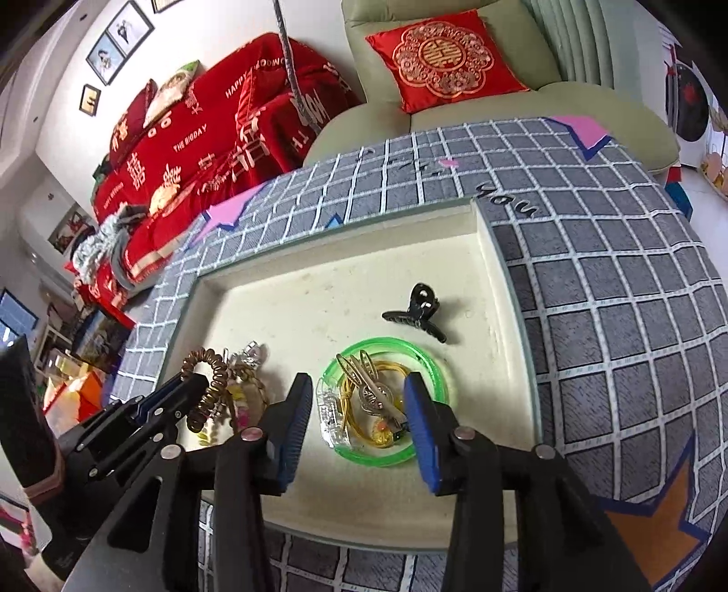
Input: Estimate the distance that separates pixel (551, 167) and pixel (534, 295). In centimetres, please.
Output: Approximately 17.2 cm
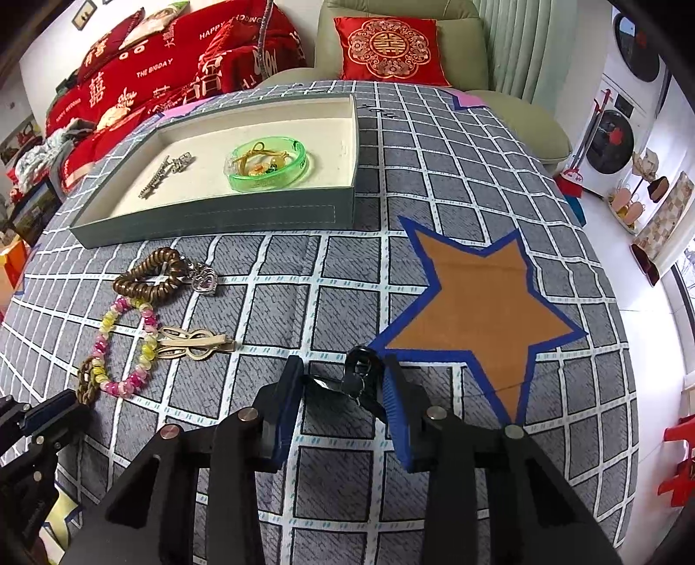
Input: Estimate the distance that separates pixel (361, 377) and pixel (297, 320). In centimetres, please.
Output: Approximately 4.9 cm
